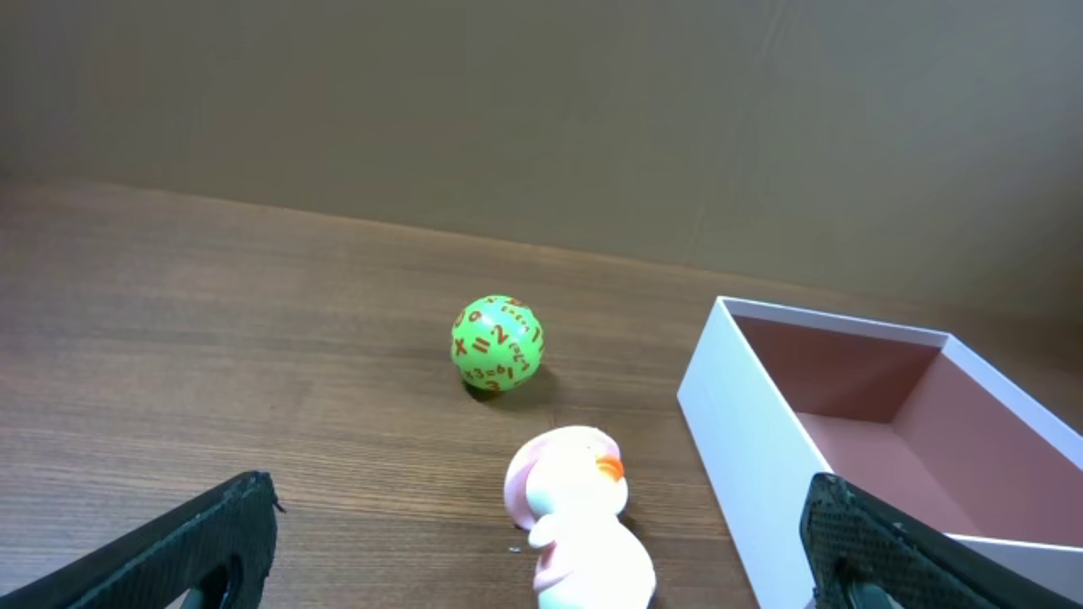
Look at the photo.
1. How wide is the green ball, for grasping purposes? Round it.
about 6 centimetres
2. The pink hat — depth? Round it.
about 29 centimetres
